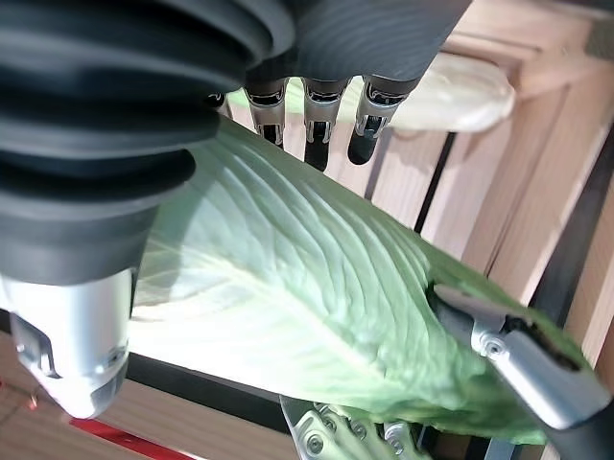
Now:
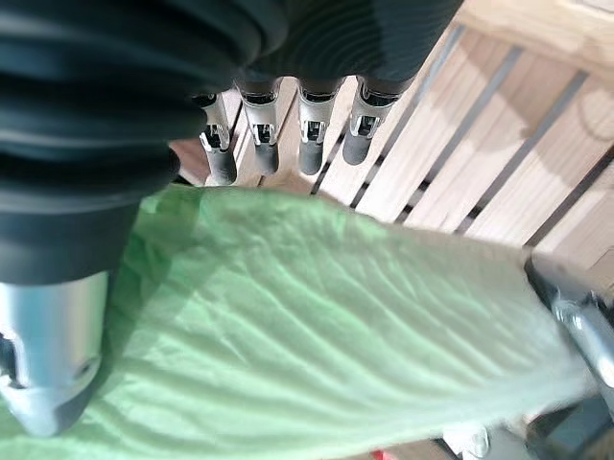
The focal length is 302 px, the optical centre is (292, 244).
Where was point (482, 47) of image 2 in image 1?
hidden
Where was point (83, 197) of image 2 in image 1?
on the gripper
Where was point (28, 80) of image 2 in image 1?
on the gripper
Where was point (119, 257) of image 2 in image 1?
on the gripper
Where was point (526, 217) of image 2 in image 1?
[402, 217]
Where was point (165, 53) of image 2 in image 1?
on the gripper
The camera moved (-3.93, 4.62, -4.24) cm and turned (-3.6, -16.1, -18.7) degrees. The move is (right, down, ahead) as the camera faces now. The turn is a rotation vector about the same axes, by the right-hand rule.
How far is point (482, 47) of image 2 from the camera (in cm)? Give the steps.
Same point in image 1: hidden, so can't triangulate
Depth ≈ 40.2 cm
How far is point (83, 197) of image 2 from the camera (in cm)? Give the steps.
Same point in image 1: it moves with the camera, so can't triangulate
Depth ≈ 4.9 cm
